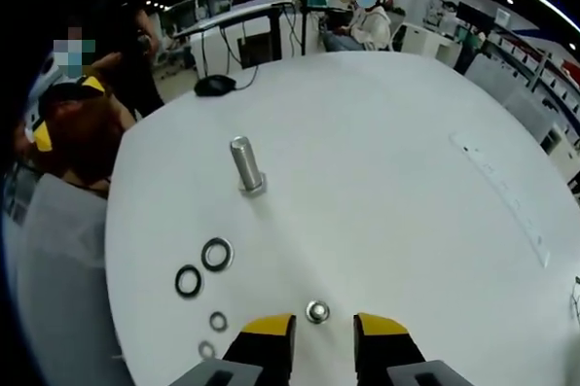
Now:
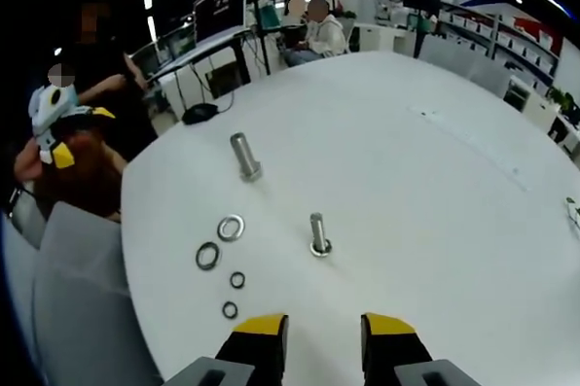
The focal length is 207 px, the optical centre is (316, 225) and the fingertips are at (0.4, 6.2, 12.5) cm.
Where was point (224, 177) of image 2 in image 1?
[221, 184]
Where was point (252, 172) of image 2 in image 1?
[254, 187]
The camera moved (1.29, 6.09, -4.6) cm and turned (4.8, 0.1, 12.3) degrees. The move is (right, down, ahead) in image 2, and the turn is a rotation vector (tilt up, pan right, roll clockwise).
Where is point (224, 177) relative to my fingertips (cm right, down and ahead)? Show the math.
In image 1: (221, 184)
Lens distortion: small
Corrected for the turn = (221, 184) rotated by (-4.8, -0.1, -12.3) degrees = (217, 223)
Parallax in y = 223 − 177 = 46 px
Pixels from centre = 223 − 225 = -2 px
Depth = (focal length × move down − pixels from centre × move ahead) ÷ parallax = (207 × 6.09 − (-2) × (-4.6)) ÷ 46 = (1260.63 − 9.2) ÷ 46 = 1251.43 ÷ 46 = 27.2 cm
Right of the camera ≈ -13.2 cm
Down from the camera ≈ -6.9 cm
Offset = (right, down, depth) − fingertips = (-13.2, -6.9, 27.2) − (0.4, 6.2, 12.5) = (-13.6, -13.1, 14.7) cm
If I closed now, would that point be between the fingertips? no
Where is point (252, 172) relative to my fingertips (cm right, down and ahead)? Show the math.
In image 1: (254, 187)
Lens distortion: small
Corrected for the turn = (254, 187) rotated by (-4.8, -0.1, -12.3) degrees = (249, 218)
Parallax in y = 218 − 172 = 46 px
Pixels from centre = 218 − 225 = -7 px
Depth = (focal length × move down − pixels from centre × move ahead) ÷ parallax = (207 × 6.09 − (-7) × (-4.6)) ÷ 46 = (1260.63 − 32.2) ÷ 46 = 1228.43 ÷ 46 = 26.7 cm
Right of the camera ≈ -8.7 cm
Down from the camera ≈ -7.2 cm
Offset = (right, down, depth) − fingertips = (-8.7, -7.2, 26.7) − (0.4, 6.2, 12.5) = (-9.1, -13.4, 14.2) cm
If I closed now, would that point be between the fingertips? no
